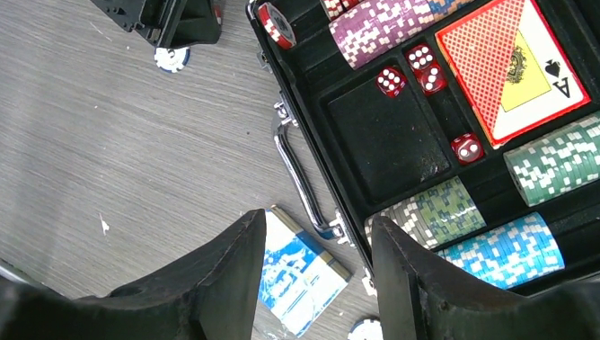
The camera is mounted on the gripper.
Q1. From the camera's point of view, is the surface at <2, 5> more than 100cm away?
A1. no

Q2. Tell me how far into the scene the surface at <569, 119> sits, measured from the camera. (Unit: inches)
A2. 9.6

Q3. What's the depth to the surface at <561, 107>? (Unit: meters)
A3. 0.244

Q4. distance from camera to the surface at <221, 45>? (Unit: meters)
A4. 0.370

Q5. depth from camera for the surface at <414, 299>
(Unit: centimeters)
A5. 7.6

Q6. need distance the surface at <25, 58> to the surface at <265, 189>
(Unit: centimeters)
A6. 33.7

